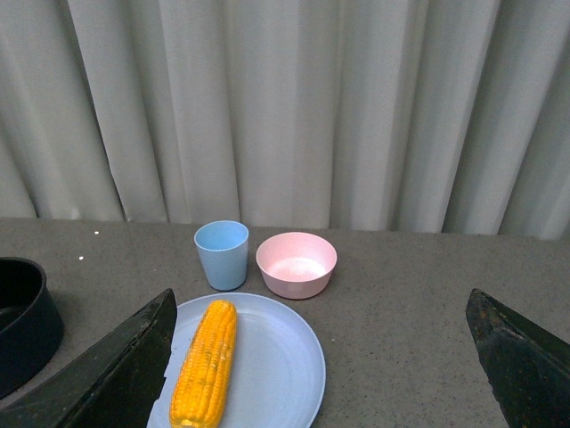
Operator: From the fingertips, how far forward (along the gripper axis) is the corn @ (199, 397)?
a: 13 cm
b: 40 cm
c: 7 cm
d: 22 cm
Robot: a
Operator: lateral delta fingertips to the corn @ (199, 397)
a: right by 9 cm
b: left by 9 cm
Robot: b
Operator: How much up-down offset separates the corn @ (199, 397) from the TCP's approach line in the tool frame?
a: up by 24 cm
b: down by 24 cm
Robot: b
